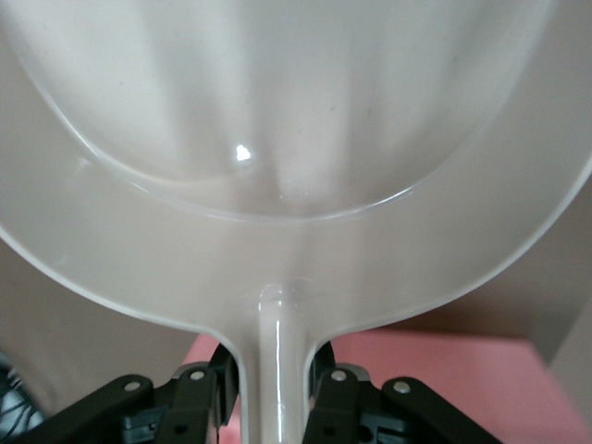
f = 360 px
How far is the dustpan at (296, 120) located from the spot at pixel (80, 397)? Tell me briefly. -> 48.3 centimeters
Camera distance of the dustpan at (296, 120)? Tell me briefly. -> Close to 15.3 centimeters.
I need to know if the spot at pixel (437, 191) is closer than 31 centimeters to the camera. Return a boolean. -> true
